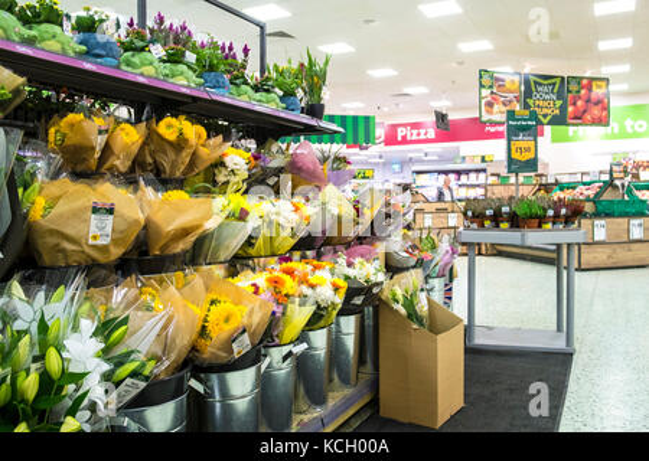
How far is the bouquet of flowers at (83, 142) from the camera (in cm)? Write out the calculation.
Endpoints: (47, 137), (108, 137)
True span ≈ 20.5 cm
Span in the image = 108 − 47 = 61 px
Focal length ≈ 520 px
Distance from the camera = focal length × true span ÷ span in the image = 520 × 20.5 ÷ 61 = 174.8 cm
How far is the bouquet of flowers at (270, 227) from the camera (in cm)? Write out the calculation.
Endpoints: (236, 256), (312, 207)
True span ≈ 38.6 cm
Span in the image = √((312 − 236)² + (256 − 207)²) = 90 px
Distance from the camera = focal length × true span ÷ span in the image = 520 × 38.6 ÷ 90 = 223.0 cm
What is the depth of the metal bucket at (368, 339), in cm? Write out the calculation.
Endpoints: (371, 304), (368, 374)
True span ≈ 36.9 cm
Span in the image = √((371 − 368)² + (374 − 304)²) = 70 px
Distance from the camera = focal length × true span ÷ span in the image = 520 × 36.9 ÷ 70 = 274.1 cm
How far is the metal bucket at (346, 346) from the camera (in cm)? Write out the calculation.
Endpoints: (349, 315), (345, 387)
True span ≈ 35.5 cm
Span in the image = √((349 − 345)² + (387 − 315)²) = 72 px
Distance from the camera = focal length × true span ÷ span in the image = 520 × 35.5 ÷ 72 = 256.4 cm
